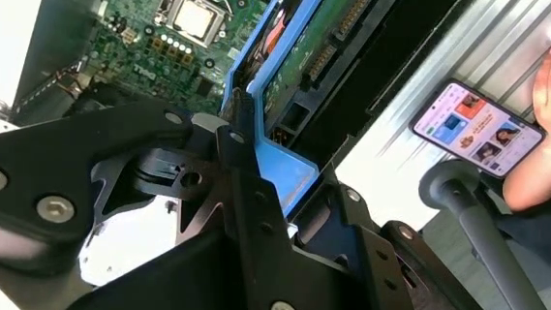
**Could you tell me the width of the phone?**
7.9 centimetres

**I'd like the distance from the camera to the phone.**
46.8 centimetres

